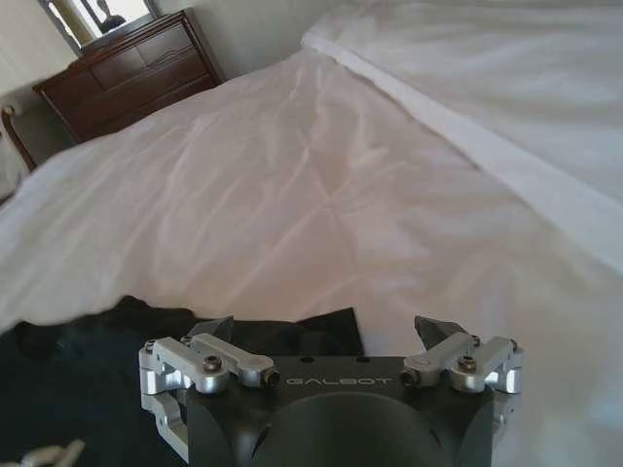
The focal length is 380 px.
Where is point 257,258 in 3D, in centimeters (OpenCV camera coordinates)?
(-5.4, 2.4, 42.2)

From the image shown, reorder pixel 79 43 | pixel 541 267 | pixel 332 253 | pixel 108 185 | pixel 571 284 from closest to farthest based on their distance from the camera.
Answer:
1. pixel 571 284
2. pixel 541 267
3. pixel 332 253
4. pixel 108 185
5. pixel 79 43

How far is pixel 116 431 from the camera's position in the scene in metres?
0.292

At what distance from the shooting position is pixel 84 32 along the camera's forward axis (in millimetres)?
2773

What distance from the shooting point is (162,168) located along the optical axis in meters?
0.774

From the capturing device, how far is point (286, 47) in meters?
3.057

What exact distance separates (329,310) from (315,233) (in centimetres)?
11.6

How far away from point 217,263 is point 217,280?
1.19 inches

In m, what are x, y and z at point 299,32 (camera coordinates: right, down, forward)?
(-0.058, -1.619, 3.003)

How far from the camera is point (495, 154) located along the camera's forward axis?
35.4 cm

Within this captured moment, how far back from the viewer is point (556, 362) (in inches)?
8.30

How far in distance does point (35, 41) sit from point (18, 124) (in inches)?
31.05

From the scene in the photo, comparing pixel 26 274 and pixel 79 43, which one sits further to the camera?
pixel 79 43

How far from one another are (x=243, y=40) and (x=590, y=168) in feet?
10.470

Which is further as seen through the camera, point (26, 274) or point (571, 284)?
point (26, 274)

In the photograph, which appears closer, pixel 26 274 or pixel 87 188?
pixel 26 274

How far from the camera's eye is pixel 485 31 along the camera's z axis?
46.2cm

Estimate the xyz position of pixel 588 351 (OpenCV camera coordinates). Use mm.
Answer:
(155, 63, 207)

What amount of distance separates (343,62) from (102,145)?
80.1cm

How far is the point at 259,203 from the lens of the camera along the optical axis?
50.6cm

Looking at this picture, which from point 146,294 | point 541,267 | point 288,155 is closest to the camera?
point 541,267

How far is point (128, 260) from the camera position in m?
0.527

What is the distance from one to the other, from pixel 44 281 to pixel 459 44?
67.4cm
